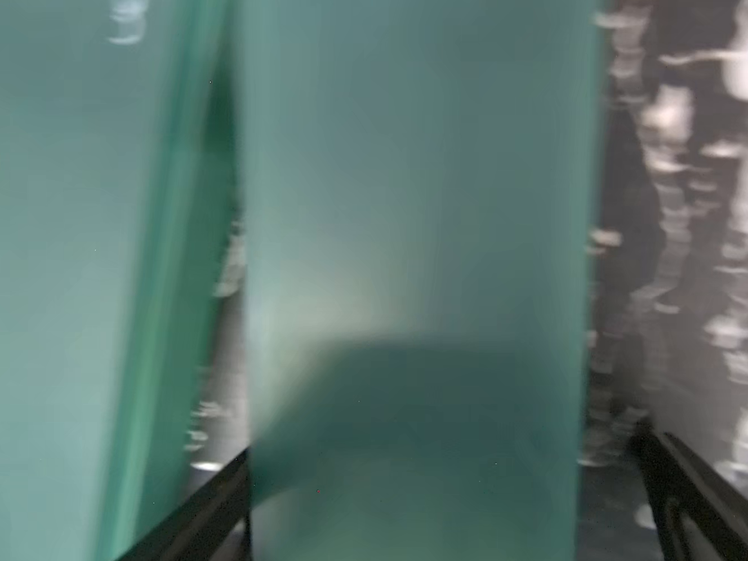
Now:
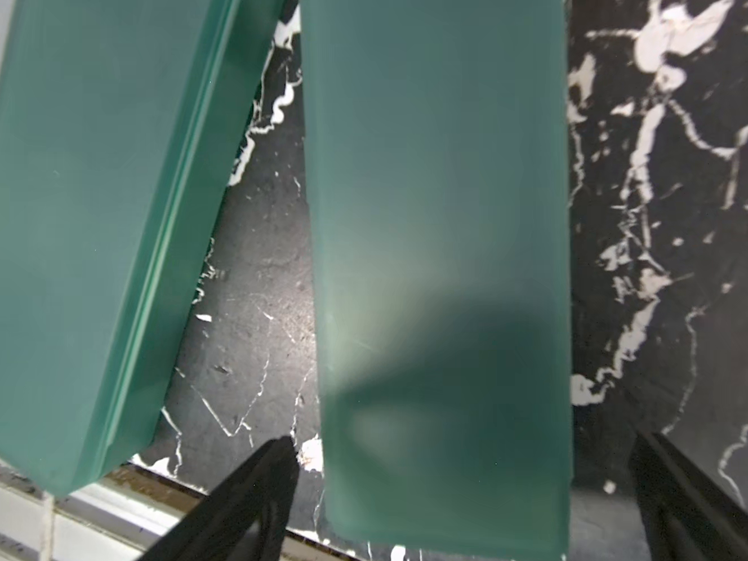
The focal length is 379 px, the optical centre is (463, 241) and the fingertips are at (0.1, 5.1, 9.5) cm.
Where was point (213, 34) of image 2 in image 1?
[179, 115]
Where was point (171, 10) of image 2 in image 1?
[115, 93]
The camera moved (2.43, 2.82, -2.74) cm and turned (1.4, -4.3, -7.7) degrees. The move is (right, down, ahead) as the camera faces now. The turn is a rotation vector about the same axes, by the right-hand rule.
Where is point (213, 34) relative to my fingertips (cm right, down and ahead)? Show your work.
In image 1: (179, 115)
Lens distortion: small, but non-square pixels can throw off triangulation
Estimated depth ≈ 11.6 cm
Right of the camera ≈ -7.7 cm
Down from the camera ≈ -5.9 cm
From the fingertips = (right, down, depth) - fingertips = (-7.7, -5.9, 11.6) - (0.1, 5.1, 9.5) = (-7.8, -11.0, 2.1) cm
Would the fingertips close on that exact spot? no
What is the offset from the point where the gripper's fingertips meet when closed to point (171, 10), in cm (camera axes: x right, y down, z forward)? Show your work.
In image 1: (115, 93)
Lens distortion: small, but non-square pixels can throw off triangulation
Estimated depth ≈ 11.5 cm
Right of the camera ≈ -8.9 cm
Down from the camera ≈ -6.5 cm
From the fingertips = (right, down, depth) - fingertips = (-8.9, -6.5, 11.5) - (0.1, 5.1, 9.5) = (-9.0, -11.6, 2.0) cm
Would the fingertips close on that exact spot? no
